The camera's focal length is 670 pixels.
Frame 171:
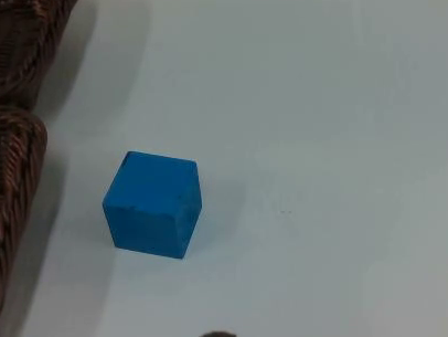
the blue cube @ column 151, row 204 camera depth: 44 cm
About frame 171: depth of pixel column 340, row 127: 54 cm
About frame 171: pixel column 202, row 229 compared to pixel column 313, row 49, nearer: Pixel column 202, row 229
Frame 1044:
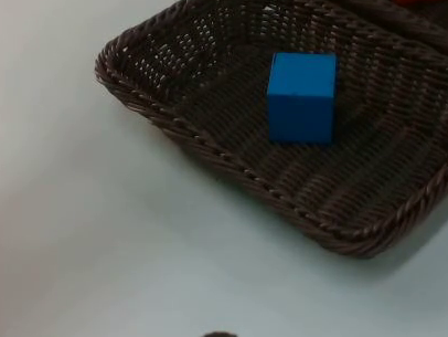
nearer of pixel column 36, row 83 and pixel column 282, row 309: Pixel column 282, row 309
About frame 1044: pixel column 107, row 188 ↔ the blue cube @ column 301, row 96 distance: 17 cm
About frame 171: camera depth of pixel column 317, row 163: 52 cm
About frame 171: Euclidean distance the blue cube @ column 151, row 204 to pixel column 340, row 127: 19 cm
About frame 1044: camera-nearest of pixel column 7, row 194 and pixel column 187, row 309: Pixel column 187, row 309
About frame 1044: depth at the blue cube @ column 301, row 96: 50 cm
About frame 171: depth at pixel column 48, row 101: 58 cm
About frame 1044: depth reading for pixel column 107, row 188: 54 cm
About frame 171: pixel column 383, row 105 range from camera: 56 cm
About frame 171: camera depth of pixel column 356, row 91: 57 cm
